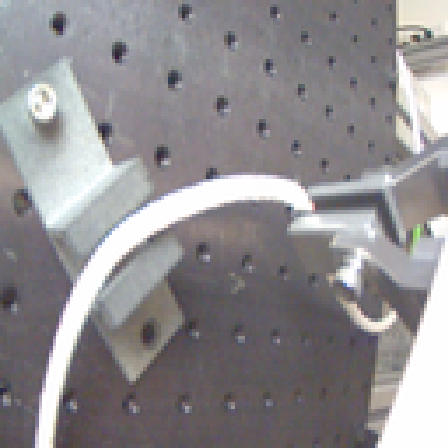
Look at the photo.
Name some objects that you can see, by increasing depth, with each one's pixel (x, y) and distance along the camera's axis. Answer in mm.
silver screw: [40, 99]; 106 mm
gray metal bracket: [47, 127]; 110 mm

